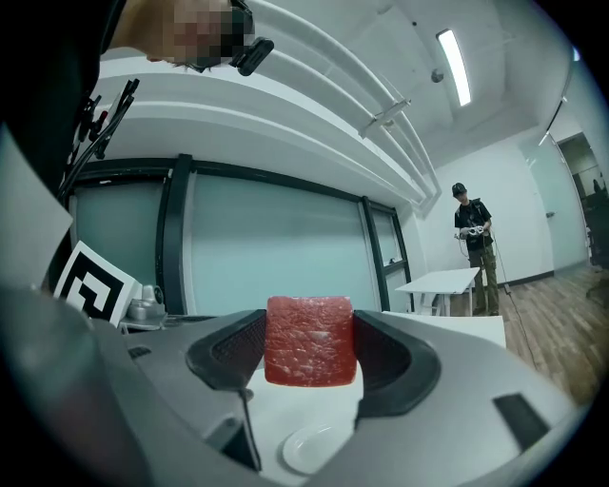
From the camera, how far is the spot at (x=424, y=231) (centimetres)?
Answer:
About 251 cm.
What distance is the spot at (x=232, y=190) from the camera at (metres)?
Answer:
0.82 m or so.
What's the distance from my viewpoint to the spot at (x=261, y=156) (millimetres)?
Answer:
Somewhere near 772 mm.
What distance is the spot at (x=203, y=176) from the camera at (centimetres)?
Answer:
Around 72 cm.
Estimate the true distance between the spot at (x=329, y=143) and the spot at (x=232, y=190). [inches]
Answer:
Approximately 31 in.
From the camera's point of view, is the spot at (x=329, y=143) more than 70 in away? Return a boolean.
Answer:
False
